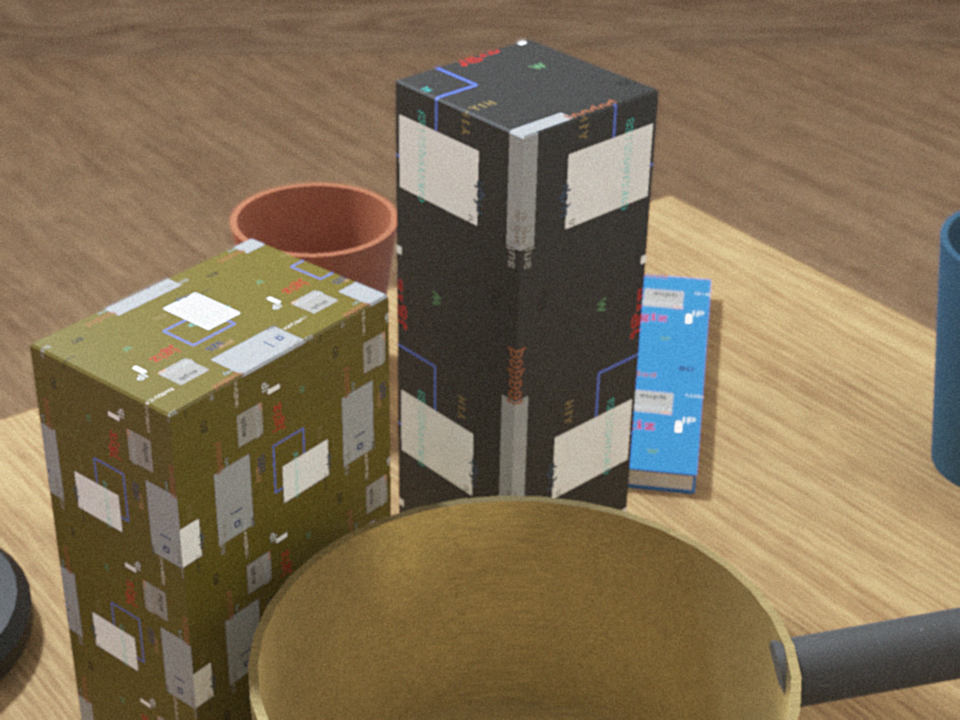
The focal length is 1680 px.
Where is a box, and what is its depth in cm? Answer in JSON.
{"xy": [206, 468], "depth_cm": 52.5}
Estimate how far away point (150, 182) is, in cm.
321.9
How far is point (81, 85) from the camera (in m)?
3.635
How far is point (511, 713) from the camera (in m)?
0.630
